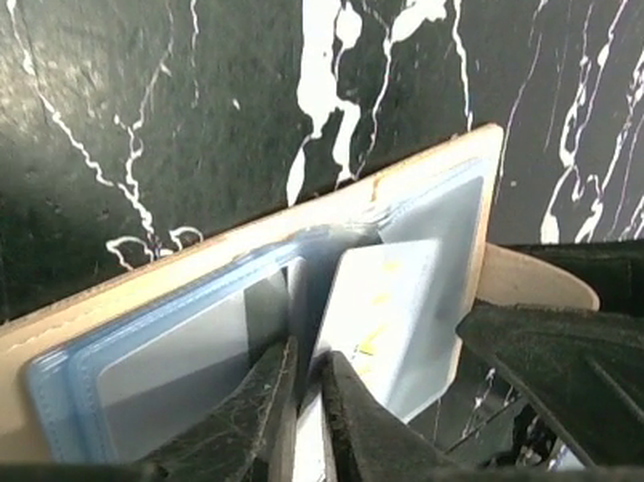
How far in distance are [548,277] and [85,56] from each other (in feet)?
0.523

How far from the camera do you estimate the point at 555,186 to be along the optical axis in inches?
9.65

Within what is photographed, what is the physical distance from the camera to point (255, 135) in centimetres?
12.5

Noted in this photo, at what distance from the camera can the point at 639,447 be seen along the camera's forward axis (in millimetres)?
176

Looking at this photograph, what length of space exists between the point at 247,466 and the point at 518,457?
0.335 meters

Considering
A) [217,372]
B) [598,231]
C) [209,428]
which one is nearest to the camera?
[209,428]

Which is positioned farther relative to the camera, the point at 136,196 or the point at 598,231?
the point at 598,231

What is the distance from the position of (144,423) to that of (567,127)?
0.179 meters

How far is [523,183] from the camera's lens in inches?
8.73

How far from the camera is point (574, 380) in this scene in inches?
6.96

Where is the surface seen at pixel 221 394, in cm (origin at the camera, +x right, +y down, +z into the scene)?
(-2.3, 3.6, 14.5)

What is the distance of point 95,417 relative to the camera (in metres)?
0.120

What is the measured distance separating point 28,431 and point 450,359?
5.82 inches

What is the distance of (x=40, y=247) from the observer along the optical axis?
0.101 meters

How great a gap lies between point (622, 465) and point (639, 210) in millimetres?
203

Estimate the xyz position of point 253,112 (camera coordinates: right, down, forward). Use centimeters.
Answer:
(-1.3, -2.4, 12.2)

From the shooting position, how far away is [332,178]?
0.147 metres

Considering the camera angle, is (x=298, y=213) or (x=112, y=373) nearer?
(x=112, y=373)

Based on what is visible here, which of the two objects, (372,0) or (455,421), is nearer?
(372,0)

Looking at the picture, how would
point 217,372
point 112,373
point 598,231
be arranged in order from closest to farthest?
point 112,373 < point 217,372 < point 598,231

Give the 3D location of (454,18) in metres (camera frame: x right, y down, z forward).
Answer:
(0.032, -0.053, 0.155)

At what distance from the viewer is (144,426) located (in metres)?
0.132

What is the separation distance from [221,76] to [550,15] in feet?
0.388
